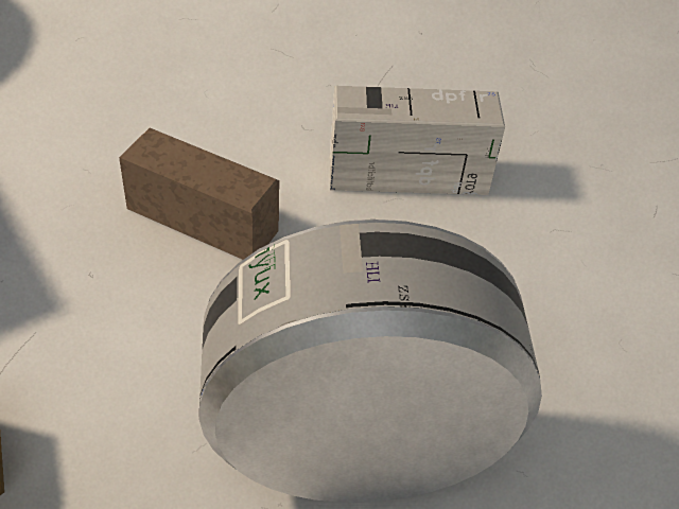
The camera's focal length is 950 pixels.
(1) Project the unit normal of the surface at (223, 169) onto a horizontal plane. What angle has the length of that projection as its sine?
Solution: 0°
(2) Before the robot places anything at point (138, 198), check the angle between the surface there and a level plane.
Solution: 90°
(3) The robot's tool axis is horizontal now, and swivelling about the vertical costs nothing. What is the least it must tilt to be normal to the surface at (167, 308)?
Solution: 90°
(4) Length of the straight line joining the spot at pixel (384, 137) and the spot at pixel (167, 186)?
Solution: 8 centimeters
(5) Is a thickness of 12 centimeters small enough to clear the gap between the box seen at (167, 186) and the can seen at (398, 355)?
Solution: no
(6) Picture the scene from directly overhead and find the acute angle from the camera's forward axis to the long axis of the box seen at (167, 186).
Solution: 67°
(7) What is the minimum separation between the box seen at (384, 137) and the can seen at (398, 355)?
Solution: 9 centimeters
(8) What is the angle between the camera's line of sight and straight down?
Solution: 42°
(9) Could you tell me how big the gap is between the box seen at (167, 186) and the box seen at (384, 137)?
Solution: 3 centimeters
